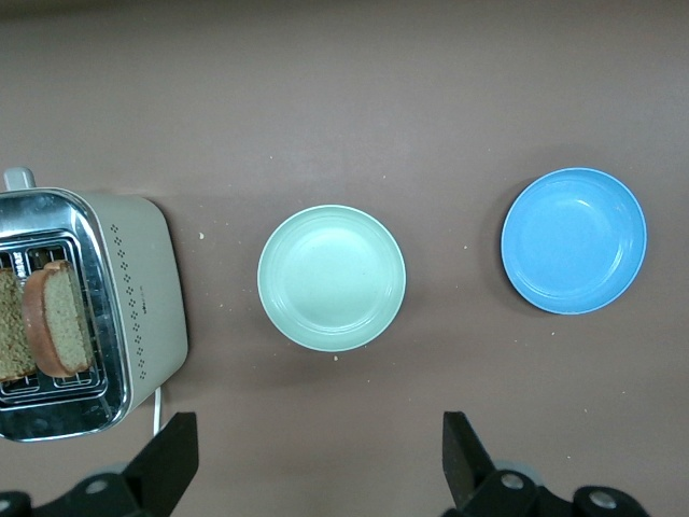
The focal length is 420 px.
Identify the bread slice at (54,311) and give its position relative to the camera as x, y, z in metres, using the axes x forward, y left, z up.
[0.371, 0.264, -0.044]
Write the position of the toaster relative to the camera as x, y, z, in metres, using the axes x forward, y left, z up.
[0.425, 0.240, 0.026]
